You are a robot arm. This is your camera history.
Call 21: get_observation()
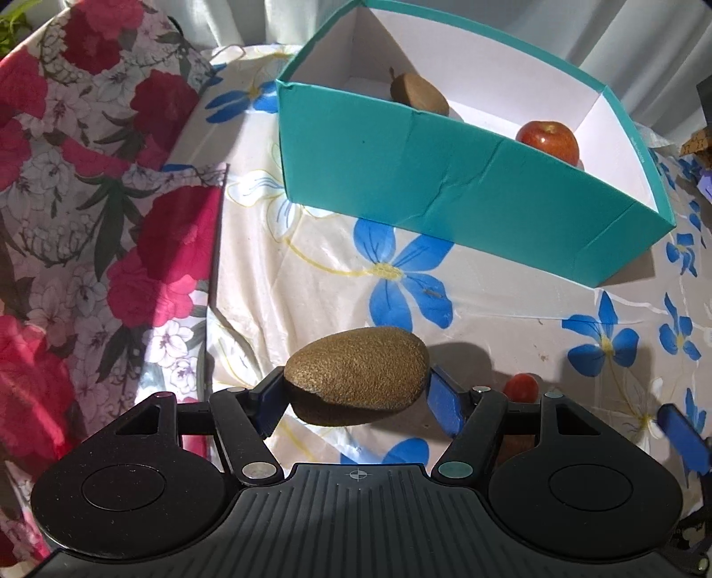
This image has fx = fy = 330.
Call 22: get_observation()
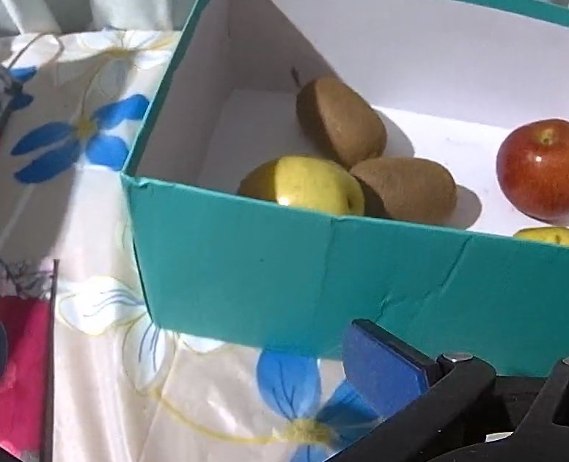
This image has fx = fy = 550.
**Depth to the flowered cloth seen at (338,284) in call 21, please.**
I'd say 229 millimetres.

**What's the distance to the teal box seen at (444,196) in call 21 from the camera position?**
206 millimetres, roughly.

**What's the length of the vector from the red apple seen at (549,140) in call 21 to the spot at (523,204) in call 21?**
Around 136 millimetres, point to point.

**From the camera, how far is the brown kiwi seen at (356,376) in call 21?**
Looks like 126 millimetres.

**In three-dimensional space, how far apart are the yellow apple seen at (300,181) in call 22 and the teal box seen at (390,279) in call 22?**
Looks like 78 millimetres.

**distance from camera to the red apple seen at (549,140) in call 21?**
Looks like 256 millimetres.

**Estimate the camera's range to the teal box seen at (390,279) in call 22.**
That's 211 millimetres.

